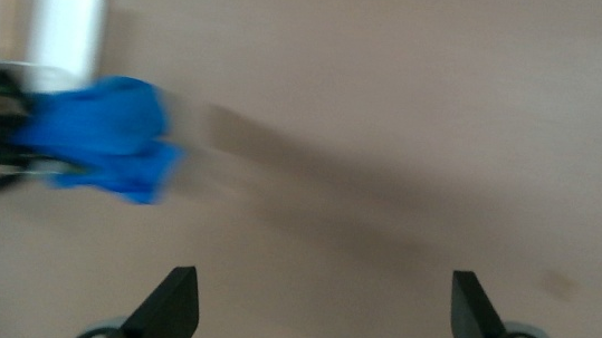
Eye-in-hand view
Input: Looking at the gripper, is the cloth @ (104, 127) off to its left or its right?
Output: left
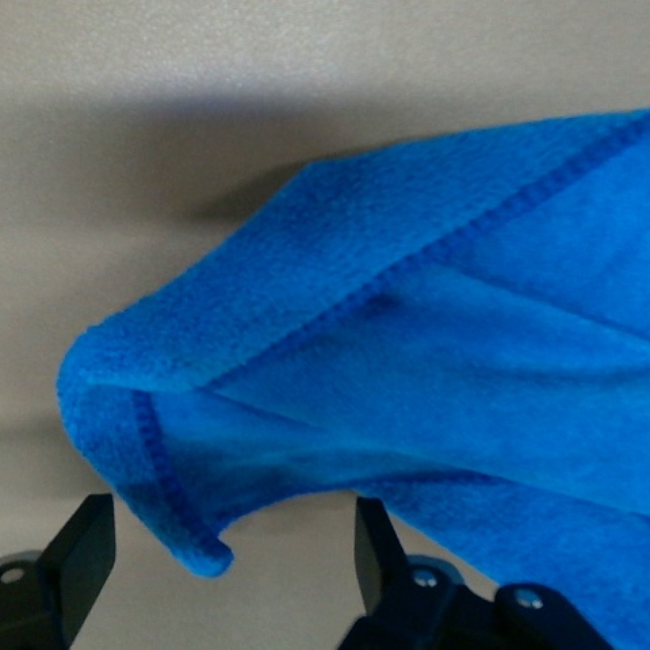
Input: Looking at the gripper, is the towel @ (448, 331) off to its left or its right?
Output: right
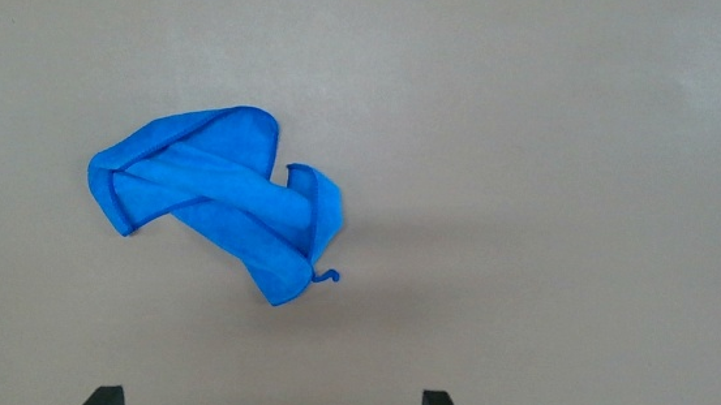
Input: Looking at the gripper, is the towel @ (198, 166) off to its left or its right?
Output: left
